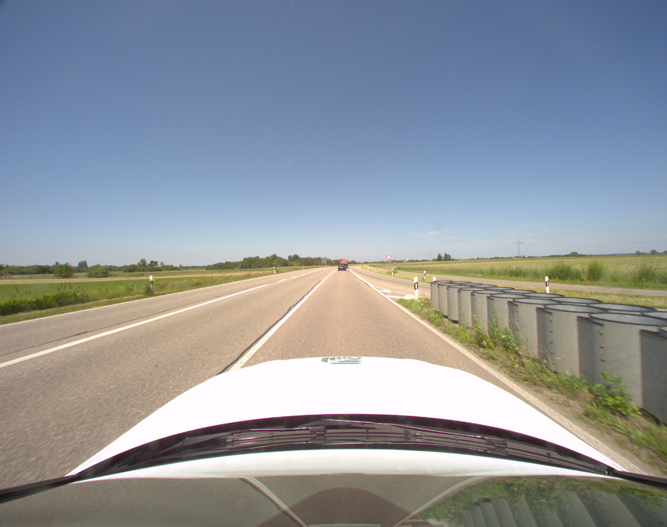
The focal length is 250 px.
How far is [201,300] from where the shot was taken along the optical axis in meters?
10.8

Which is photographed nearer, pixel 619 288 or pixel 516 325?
pixel 516 325

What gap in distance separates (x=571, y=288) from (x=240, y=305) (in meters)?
17.8

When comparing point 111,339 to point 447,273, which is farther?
point 447,273

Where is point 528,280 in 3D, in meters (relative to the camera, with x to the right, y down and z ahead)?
(14.49, 1.39, 19.04)

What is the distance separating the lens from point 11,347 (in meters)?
5.01

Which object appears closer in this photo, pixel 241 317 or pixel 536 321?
pixel 536 321

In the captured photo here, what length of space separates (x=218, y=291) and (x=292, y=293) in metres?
4.82

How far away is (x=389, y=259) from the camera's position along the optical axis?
4014 cm

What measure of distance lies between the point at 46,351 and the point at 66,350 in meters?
0.27

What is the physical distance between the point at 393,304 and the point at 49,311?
13911 millimetres

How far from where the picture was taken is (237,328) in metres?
5.98

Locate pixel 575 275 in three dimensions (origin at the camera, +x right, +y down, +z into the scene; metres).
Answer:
(16.17, 0.92, 17.02)

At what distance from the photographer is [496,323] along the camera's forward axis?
4.33 metres

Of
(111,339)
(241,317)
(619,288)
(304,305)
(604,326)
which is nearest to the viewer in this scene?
(604,326)

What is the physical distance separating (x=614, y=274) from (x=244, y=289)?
899 inches

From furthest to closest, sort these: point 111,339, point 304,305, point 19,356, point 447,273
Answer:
point 447,273 > point 304,305 > point 111,339 > point 19,356

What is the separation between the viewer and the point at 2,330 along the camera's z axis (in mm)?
6461

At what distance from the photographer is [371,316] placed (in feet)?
23.4

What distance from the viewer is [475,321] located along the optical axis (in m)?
5.03

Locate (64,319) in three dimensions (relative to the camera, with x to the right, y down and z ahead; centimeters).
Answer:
(-839, 175, 765)

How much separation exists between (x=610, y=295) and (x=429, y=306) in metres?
10.7

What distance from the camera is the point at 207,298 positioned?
37.8 ft
